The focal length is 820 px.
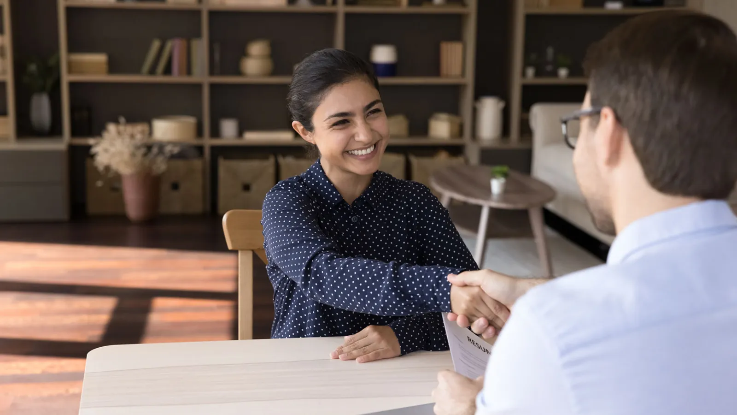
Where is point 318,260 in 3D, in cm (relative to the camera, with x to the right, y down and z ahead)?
(-9, 9, 143)

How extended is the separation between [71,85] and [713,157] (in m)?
5.18

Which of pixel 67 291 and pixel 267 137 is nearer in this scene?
pixel 67 291

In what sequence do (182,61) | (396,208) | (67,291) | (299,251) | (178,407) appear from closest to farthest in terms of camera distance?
(178,407) → (299,251) → (396,208) → (67,291) → (182,61)

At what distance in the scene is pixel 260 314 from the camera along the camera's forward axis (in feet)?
11.3

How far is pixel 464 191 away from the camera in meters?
3.90

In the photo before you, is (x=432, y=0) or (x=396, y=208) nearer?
(x=396, y=208)

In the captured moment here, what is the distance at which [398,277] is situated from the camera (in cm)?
133

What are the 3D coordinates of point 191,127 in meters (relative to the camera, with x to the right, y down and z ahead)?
(-1.13, -0.51, 5.21)

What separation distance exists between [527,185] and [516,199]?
1.24ft

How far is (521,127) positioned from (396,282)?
4591mm

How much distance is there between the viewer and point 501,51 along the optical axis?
5.76m

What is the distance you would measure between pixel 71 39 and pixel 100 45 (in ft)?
0.59

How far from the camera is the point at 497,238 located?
15.0 feet

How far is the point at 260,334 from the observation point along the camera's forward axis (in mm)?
3156

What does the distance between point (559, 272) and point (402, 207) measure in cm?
251

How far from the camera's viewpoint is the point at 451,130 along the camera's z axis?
18.0 feet

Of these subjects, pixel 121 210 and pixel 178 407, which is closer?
pixel 178 407

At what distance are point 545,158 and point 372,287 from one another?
12.6 feet

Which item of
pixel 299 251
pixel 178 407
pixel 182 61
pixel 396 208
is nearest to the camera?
pixel 178 407

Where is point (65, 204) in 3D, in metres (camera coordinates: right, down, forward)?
(-1.84, -0.02, 4.96)

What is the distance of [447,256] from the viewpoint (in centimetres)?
172

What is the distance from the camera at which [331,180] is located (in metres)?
1.72
